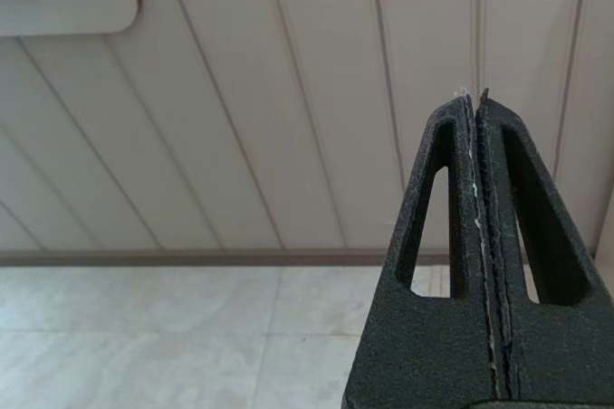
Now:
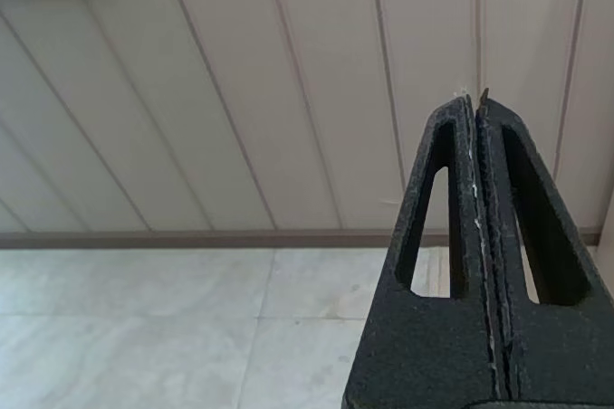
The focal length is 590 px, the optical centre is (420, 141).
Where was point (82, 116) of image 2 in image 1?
[100, 144]
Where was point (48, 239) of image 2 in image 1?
[63, 257]
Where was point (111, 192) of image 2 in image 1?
[126, 213]
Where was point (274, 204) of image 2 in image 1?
[281, 222]
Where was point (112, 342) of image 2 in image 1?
[126, 357]
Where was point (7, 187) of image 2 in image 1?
[26, 209]
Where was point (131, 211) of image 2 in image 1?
[144, 231]
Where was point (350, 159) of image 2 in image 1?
[355, 184]
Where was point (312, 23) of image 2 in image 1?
[320, 62]
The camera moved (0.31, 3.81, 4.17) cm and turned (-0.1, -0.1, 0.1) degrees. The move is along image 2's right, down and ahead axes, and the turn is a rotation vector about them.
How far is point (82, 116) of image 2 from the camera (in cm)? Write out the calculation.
Same point in image 1: (100, 144)
Lens distortion: small
With the camera's turn undone = (100, 144) rotated by (0.1, 0.1, -0.1) degrees = (101, 144)
Parallax in y = 144 - 116 = 28 px
Pixels from centre = 144 - 141 = 3 px
Depth = (focal length * move down - pixels from centre * move ahead) / parallax = (590 * 3.81 - 3 * 4.17) / 28 = (2247.9 - 12.51) / 28 = 2235.39 / 28 = 79.8 cm
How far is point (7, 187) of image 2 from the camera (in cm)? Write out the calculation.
Same point in image 1: (26, 209)
Lens distortion: small
With the camera's turn undone = (26, 209) rotated by (0.1, 0.1, -0.1) degrees = (28, 209)
Parallax in y = 209 - 187 = 22 px
Pixels from centre = 209 - 141 = 68 px
Depth = (focal length * move down - pixels from centre * move ahead) / parallax = (590 * 3.81 - 68 * 4.17) / 22 = (2247.9 - 283.56) / 22 = 1964.34 / 22 = 89.3 cm
